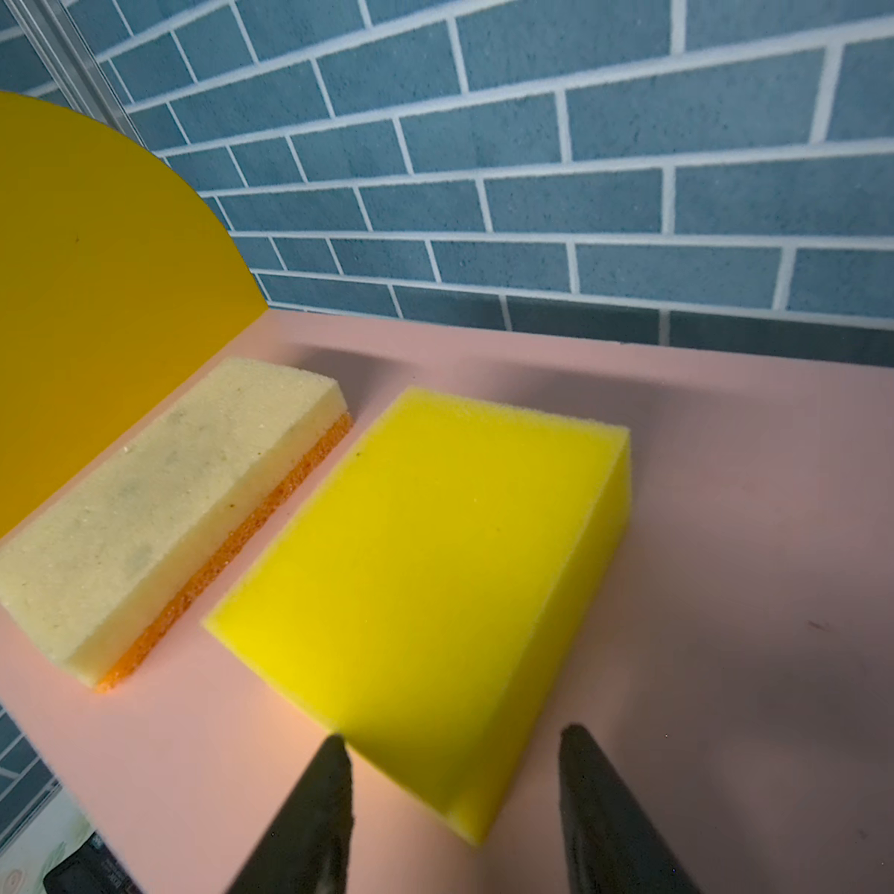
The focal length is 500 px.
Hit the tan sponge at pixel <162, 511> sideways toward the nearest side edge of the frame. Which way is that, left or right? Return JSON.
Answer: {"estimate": "left"}
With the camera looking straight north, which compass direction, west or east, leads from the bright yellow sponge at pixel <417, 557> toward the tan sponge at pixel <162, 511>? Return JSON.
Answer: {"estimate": "west"}
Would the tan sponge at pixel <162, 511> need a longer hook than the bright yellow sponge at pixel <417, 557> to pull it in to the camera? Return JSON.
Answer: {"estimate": "yes"}
